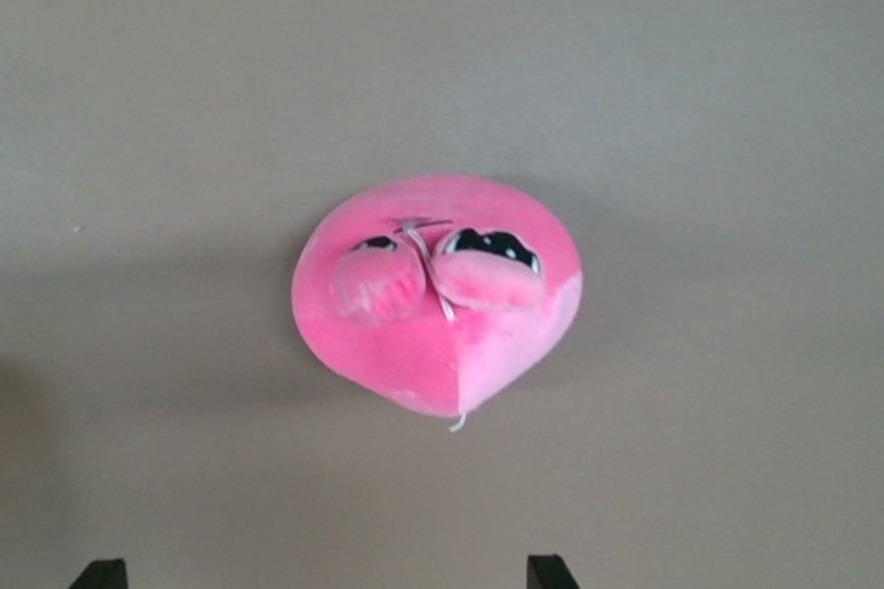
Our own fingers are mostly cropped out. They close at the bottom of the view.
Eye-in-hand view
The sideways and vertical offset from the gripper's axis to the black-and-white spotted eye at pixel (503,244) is 8 cm right and 8 cm up.
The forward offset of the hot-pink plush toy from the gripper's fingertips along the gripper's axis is 18 cm.
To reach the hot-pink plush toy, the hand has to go right.
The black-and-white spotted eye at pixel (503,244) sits 34 cm from the camera.
